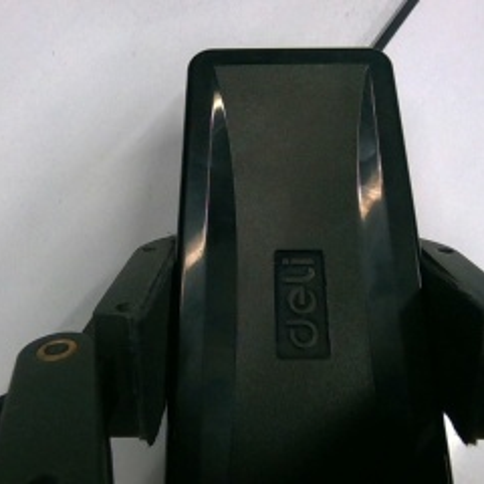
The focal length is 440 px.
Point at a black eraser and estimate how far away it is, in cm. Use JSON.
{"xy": [291, 251], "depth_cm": 7.9}
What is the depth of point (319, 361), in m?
0.072
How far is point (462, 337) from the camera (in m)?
0.067
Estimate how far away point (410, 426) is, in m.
0.069
